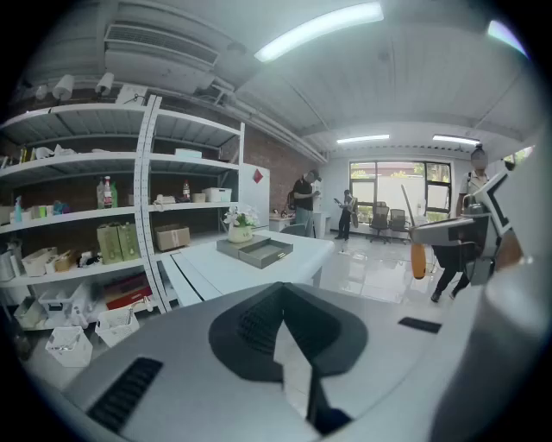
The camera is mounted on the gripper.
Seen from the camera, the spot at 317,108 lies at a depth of 7 feet.
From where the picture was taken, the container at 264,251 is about 2 feet away.
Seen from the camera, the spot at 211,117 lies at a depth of 5 feet.
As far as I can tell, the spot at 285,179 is 10 feet from the camera.
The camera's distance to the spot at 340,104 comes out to 6 feet.
